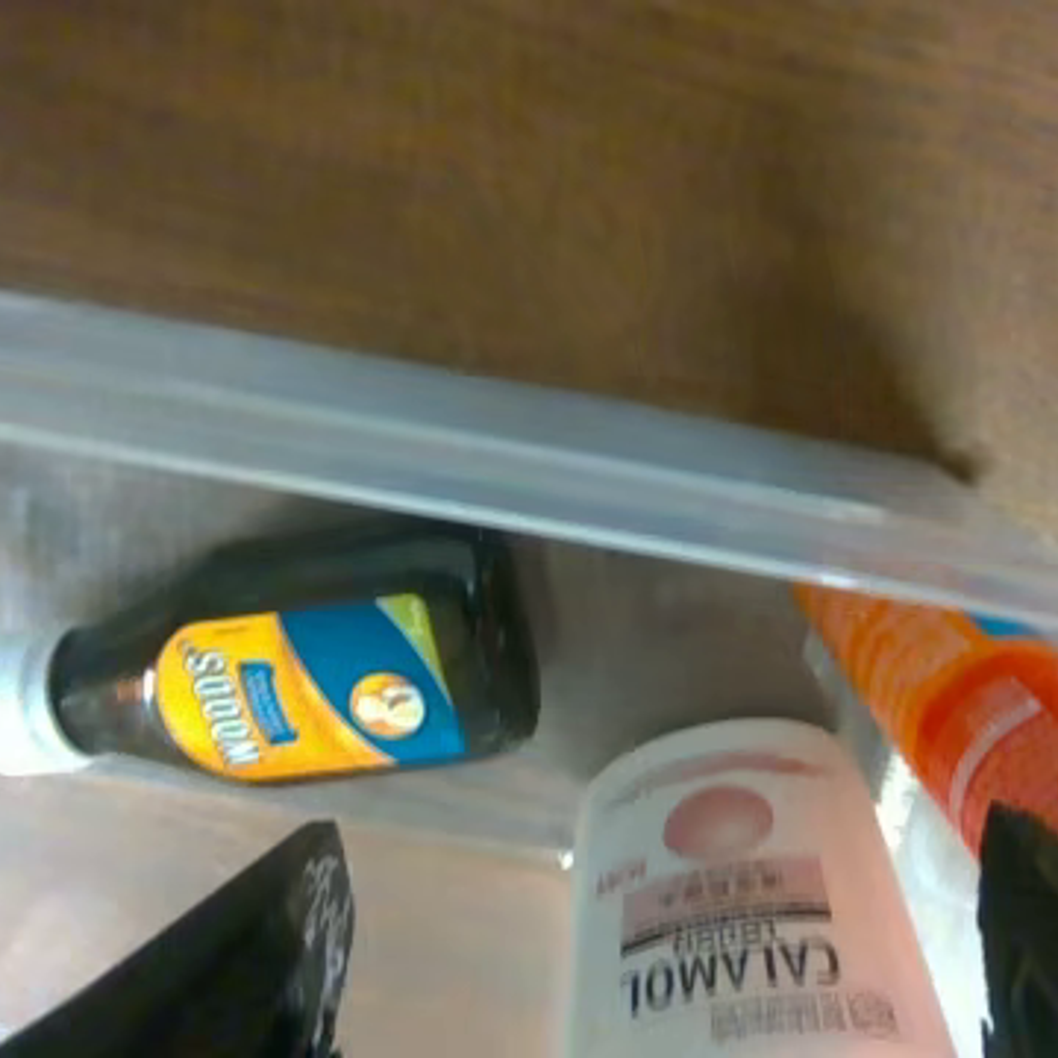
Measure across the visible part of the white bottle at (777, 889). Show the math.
True span ≈ 6.1 cm
Edge pixels: (574, 889), (894, 889)
Span in pixels = 894 - 574 = 320 px
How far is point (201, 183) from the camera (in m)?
0.187
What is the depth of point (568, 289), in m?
0.191
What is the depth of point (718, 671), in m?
0.216
